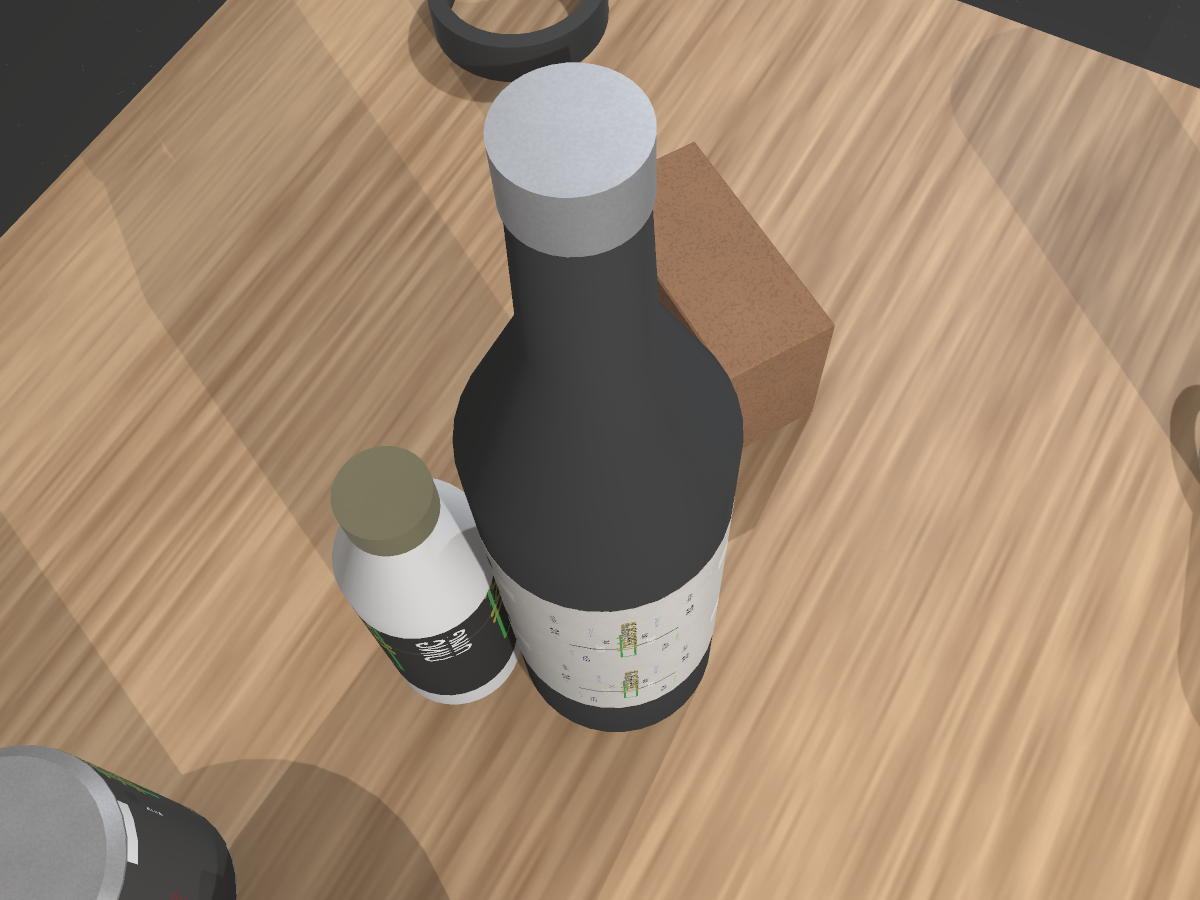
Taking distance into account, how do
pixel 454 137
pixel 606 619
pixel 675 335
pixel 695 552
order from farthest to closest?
1. pixel 454 137
2. pixel 606 619
3. pixel 695 552
4. pixel 675 335

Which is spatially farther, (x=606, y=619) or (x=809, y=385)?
(x=809, y=385)

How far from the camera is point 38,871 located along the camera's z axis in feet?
1.102

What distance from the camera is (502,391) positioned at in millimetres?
269

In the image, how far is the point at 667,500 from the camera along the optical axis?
0.921 ft

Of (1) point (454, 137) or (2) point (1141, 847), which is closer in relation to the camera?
(2) point (1141, 847)

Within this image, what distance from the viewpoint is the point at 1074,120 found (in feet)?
1.899

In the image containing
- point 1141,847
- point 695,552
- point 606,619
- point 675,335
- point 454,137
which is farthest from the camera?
point 454,137

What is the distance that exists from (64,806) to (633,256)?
249 mm

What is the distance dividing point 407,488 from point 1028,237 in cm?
34.9

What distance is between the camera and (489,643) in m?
0.421

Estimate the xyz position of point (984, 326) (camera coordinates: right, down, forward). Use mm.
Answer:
(174, -56, 530)

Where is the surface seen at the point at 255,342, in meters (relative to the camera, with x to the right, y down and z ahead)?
(-0.159, -0.050, 0.541)

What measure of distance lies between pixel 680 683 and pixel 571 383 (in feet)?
0.661

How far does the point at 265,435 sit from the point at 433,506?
0.672ft

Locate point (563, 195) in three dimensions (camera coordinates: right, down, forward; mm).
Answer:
(-6, -43, 196)

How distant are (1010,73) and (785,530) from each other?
0.916 ft

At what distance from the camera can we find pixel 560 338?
0.237 meters

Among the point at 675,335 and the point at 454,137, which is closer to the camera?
the point at 675,335

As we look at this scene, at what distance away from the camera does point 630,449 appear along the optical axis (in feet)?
0.873

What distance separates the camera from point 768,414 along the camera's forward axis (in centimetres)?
49.0

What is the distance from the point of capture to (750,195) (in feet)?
1.859

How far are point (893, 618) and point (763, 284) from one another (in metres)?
0.144
